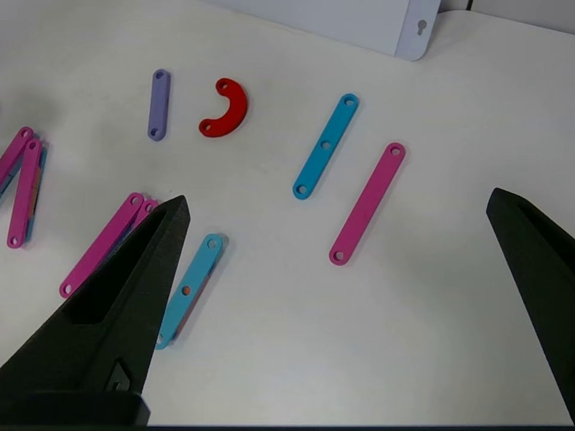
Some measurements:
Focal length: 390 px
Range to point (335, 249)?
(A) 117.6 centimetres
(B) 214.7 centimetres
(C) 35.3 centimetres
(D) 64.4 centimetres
(C)
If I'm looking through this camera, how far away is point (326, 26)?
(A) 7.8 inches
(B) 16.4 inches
(B)
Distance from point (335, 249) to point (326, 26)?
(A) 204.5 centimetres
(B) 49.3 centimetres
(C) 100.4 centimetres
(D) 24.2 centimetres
(D)
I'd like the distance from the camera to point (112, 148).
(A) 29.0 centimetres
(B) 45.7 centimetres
(B)
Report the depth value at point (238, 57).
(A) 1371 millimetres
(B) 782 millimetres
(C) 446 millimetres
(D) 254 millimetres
(C)
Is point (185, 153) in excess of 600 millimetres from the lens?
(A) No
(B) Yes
(A)
